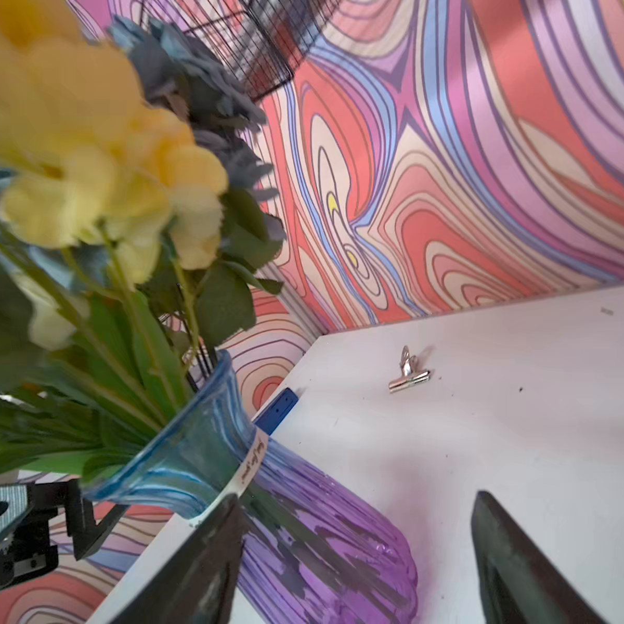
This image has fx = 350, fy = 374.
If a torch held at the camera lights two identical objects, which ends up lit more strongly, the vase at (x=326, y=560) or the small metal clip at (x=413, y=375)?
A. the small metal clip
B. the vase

B

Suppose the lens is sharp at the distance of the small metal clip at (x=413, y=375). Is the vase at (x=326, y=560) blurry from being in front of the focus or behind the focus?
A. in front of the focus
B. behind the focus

A

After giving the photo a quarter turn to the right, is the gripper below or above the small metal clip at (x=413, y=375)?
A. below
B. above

B

